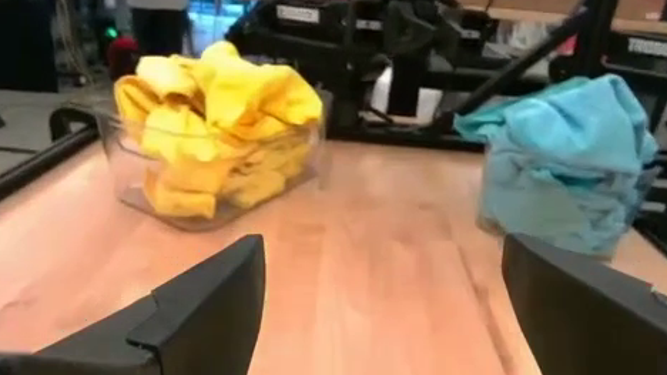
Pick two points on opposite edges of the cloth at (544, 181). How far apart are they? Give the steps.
Actual size ~ 19.0 cm
Edges: (482, 202), (656, 145)
Size in the image = sqrt((656 - 482)**2 + (202 - 145)**2) = 183 px
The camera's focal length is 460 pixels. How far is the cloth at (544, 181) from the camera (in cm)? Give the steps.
Depth = focal length * actual size / size in the image = 460 * 19.0 / 183 = 47.8 cm
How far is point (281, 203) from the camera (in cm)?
54.2
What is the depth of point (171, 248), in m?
0.439
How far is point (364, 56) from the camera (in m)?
0.701
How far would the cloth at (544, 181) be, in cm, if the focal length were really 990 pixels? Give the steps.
Depth = focal length * actual size / size in the image = 990 * 19.0 / 183 = 102.8 cm
